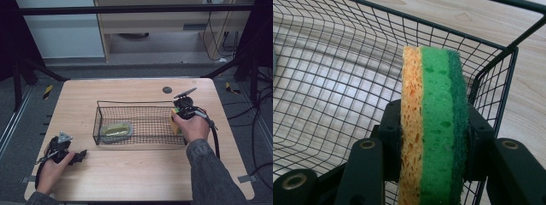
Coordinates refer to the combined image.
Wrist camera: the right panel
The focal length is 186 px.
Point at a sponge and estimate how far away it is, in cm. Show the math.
Pixel: (434, 128)
Edge pixels: (401, 125), (468, 127)
Size in pixels = sqrt((468 - 401)^2 + (127 - 125)^2) = 67 px
Actual size: about 2.9 cm
Distance = focal length * actual size / size in pixels = 186 * 2.9 / 67 = 8.1 cm
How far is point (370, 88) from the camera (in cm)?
20.6
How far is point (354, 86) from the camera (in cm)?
20.6
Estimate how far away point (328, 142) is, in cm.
19.6
